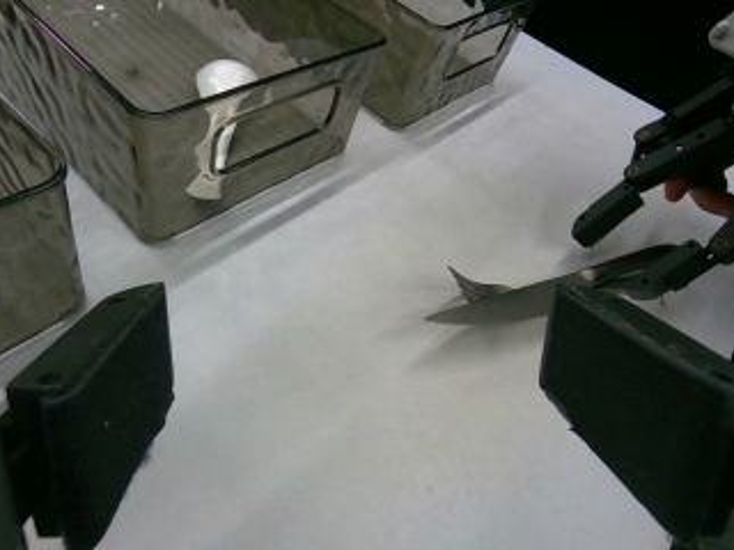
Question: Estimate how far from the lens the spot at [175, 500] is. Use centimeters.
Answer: 16.8 cm

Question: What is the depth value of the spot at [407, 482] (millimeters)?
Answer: 200 mm

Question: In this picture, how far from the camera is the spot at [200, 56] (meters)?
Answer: 0.338 m

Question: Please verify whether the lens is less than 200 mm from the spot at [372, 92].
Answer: Nope

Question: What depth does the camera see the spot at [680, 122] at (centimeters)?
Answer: 28.5 cm

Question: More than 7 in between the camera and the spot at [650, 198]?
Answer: Yep

